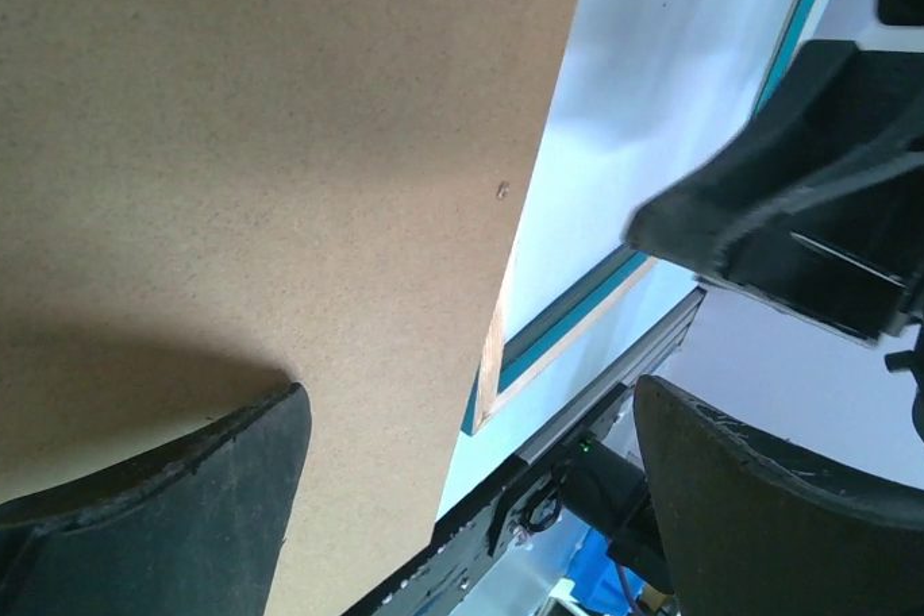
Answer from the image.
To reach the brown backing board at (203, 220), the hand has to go left.
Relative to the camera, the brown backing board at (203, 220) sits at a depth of 105 mm.
